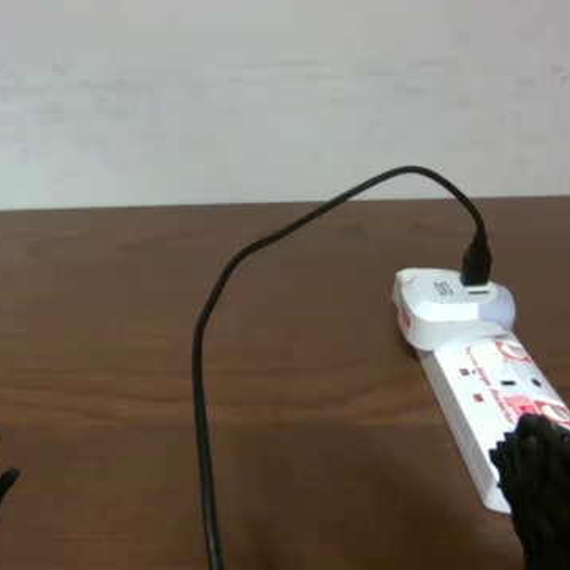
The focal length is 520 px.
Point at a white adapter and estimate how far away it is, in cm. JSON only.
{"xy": [455, 317], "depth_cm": 32.4}
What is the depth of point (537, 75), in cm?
53.1
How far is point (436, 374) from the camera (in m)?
0.331
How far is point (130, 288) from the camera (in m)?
0.458
